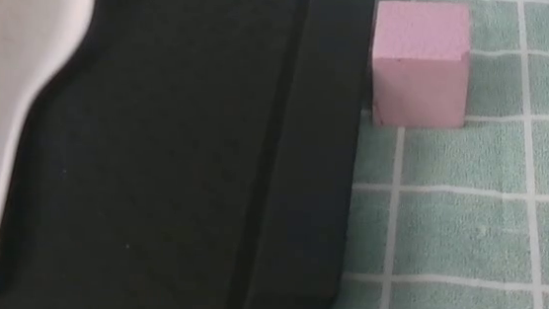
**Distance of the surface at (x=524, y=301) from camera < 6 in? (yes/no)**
No

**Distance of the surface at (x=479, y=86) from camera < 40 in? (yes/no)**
Yes

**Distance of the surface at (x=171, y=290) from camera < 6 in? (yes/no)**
No

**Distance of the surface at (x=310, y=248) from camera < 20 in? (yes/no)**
Yes

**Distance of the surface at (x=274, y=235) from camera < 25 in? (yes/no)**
Yes

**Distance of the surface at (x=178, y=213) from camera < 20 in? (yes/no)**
Yes

